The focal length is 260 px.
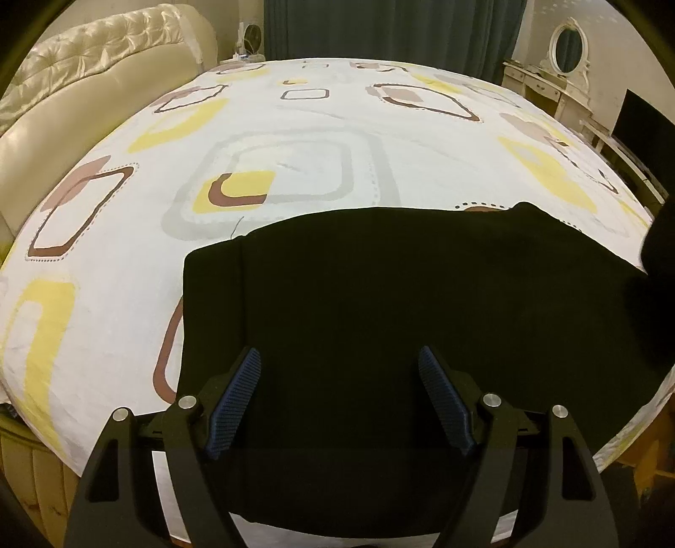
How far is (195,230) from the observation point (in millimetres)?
210

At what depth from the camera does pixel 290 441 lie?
0.321 feet

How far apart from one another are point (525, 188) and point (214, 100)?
28.58 inches

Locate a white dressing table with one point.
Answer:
[544,84]

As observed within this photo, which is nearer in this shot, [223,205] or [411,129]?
[223,205]

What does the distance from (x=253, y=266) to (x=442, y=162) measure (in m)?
0.276

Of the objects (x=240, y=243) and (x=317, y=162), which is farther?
(x=317, y=162)

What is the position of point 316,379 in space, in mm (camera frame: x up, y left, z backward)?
(-46, 11, -117)

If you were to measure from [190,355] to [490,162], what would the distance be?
0.426 meters

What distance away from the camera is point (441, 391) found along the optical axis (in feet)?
0.283

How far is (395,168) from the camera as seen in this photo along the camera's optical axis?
0.271m

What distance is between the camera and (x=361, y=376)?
11.9 centimetres

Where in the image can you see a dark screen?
[641,122]

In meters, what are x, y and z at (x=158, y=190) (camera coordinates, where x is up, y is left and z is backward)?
(0.118, 0.230, -0.255)

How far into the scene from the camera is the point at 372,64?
0.857 meters

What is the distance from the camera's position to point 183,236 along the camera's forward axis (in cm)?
20.6

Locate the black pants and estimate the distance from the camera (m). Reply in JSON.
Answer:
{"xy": [379, 295], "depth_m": 0.145}

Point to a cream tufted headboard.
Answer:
(84, 55)

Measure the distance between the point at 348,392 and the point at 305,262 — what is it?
78mm

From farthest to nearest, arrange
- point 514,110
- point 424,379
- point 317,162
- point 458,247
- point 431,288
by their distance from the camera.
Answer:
point 514,110
point 317,162
point 458,247
point 431,288
point 424,379

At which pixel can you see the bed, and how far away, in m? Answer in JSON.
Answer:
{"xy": [127, 253], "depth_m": 0.194}

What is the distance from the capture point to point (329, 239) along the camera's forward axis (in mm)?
162

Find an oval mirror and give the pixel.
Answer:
(567, 47)
